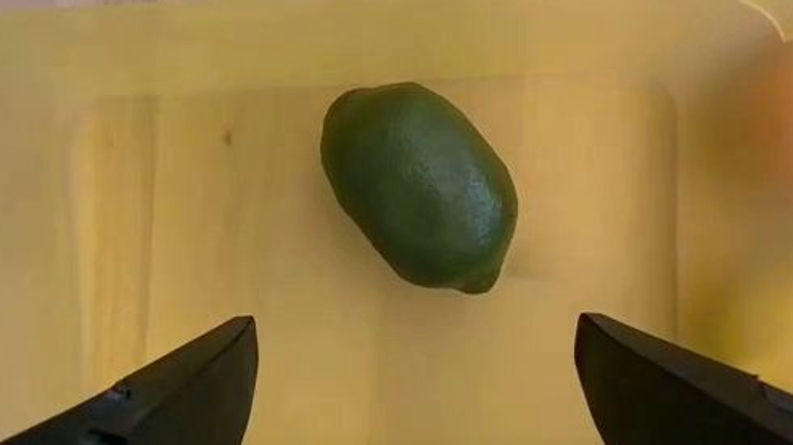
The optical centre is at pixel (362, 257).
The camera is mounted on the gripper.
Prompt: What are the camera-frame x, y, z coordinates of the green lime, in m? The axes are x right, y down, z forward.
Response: 0.017, -0.021, 0.155

